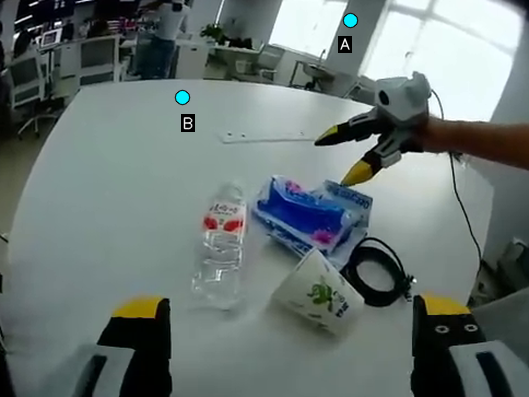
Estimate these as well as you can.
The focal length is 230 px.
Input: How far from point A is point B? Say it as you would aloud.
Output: three hundred three centimetres
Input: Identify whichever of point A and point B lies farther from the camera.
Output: point A
